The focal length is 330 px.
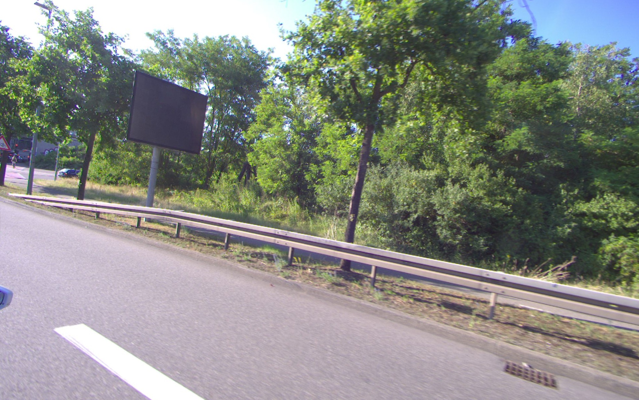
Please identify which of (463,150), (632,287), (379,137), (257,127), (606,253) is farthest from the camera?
(257,127)

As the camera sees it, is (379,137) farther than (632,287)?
No

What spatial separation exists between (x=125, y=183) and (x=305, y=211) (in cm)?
2412

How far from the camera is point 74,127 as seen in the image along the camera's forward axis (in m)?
12.1

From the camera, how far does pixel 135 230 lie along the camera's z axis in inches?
386

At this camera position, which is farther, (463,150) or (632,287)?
(632,287)

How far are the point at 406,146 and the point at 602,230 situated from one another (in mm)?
6846

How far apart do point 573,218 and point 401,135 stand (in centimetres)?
884

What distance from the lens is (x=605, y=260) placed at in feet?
31.1

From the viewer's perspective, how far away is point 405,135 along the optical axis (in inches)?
226

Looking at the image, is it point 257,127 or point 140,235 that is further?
point 257,127

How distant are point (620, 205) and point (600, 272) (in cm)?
229

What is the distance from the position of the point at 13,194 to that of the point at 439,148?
67.6ft

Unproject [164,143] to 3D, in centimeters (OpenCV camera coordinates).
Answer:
(-530, -213, 1115)

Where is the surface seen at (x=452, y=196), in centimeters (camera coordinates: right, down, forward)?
(405, -38, 1012)

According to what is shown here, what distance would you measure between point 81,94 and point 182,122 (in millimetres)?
3795

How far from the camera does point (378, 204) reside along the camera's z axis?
11227mm

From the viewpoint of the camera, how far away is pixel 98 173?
120 ft

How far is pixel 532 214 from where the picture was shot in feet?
34.3

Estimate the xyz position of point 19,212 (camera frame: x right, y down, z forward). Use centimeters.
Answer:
(-1069, 11, 1165)

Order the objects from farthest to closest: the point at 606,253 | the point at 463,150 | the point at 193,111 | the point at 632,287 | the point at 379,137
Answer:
the point at 193,111 → the point at 606,253 → the point at 632,287 → the point at 463,150 → the point at 379,137

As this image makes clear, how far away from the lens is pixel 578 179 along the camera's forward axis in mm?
13075

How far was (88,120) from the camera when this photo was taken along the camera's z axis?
1261 cm
